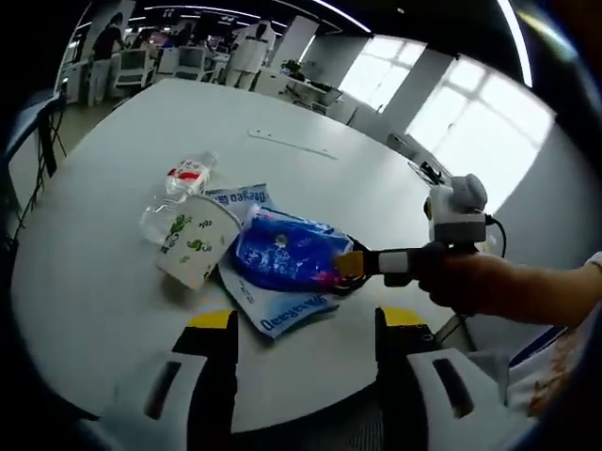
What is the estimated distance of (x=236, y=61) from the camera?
5.905ft

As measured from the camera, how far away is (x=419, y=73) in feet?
6.96

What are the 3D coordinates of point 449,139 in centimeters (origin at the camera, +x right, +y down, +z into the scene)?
(189.2, -111.3, 195.8)

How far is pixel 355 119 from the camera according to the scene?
3.40 m

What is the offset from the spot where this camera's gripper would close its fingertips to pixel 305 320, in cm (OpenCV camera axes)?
(0.1, 6.5, 9.0)

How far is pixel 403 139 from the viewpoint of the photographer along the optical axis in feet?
8.29

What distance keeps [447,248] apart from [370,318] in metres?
0.15

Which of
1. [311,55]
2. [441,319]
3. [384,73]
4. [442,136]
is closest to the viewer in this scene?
[441,319]

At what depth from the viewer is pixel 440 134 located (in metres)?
2.06

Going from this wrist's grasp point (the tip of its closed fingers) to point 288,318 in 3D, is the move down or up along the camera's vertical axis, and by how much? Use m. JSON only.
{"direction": "down", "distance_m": 0.046}

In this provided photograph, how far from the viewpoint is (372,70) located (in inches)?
119.06

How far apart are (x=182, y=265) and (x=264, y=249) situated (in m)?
0.11

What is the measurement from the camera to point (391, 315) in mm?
96

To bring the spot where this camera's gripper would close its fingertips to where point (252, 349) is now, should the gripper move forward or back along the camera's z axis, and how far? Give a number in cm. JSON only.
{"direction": "forward", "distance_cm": 4.1}

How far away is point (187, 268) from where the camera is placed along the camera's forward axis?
14.3 centimetres

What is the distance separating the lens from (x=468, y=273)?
14.2 cm

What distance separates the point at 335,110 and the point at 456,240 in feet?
13.19

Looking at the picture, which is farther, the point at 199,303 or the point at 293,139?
the point at 293,139

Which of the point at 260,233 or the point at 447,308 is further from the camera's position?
the point at 447,308

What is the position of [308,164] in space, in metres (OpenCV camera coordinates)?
(0.005, -0.149, 0.492)

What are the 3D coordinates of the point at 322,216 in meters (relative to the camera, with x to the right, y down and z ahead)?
(0.028, -0.012, 0.366)

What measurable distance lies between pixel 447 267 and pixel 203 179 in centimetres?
30.1

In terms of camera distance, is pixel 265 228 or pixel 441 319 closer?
pixel 265 228

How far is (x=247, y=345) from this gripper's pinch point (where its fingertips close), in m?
0.10

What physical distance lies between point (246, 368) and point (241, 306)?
6.9 cm

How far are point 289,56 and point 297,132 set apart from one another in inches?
221.76

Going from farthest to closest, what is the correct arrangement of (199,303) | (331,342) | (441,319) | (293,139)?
(293,139) > (441,319) > (331,342) > (199,303)
